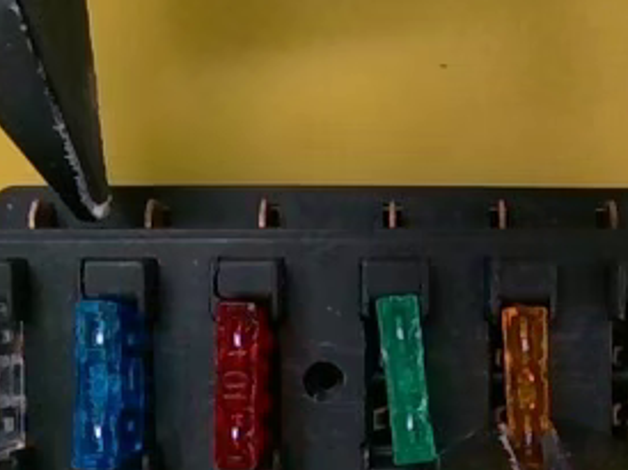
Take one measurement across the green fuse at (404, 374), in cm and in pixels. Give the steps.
True span ≈ 2.1 cm
Edge pixels: (395, 297), (416, 461)
Apparent span = √((416 - 395)² + (461 - 297)²) = 165 px
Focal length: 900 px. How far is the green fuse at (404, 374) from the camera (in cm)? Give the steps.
Distance = focal length · true span / apparent span = 900 · 2.1 / 165 = 11.5 cm
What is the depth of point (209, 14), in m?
0.132
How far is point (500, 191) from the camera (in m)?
0.122
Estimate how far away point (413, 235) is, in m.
0.116
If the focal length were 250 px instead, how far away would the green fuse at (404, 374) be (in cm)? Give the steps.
Distance = focal length · true span / apparent span = 250 · 2.1 / 165 = 3.2 cm
